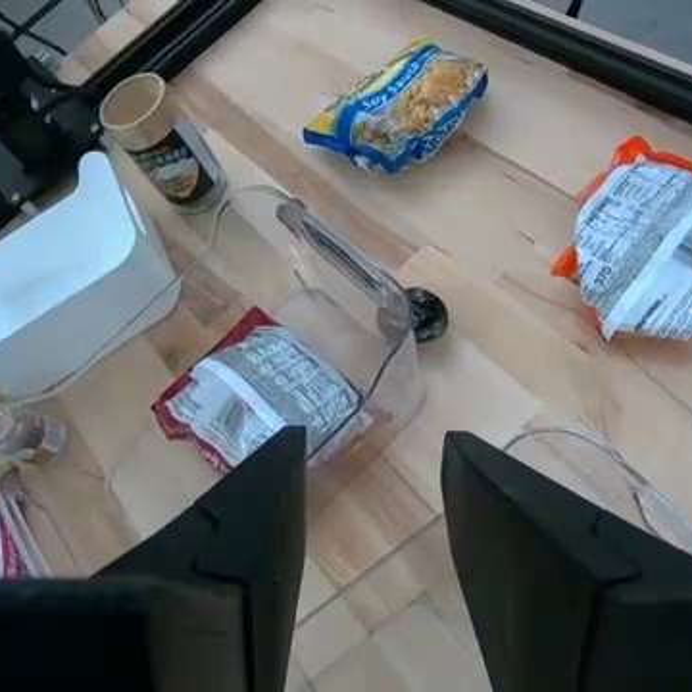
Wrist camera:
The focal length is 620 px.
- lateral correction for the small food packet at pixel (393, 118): Right
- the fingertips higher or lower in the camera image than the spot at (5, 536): Higher
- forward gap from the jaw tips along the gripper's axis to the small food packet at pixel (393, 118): 41.8 centimetres
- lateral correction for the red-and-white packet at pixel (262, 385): Left
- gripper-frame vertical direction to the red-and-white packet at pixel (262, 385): Down
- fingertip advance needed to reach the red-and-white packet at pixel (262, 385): 27.4 centimetres
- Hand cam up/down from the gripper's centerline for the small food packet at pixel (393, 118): Up
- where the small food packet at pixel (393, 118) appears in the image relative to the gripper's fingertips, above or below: Above
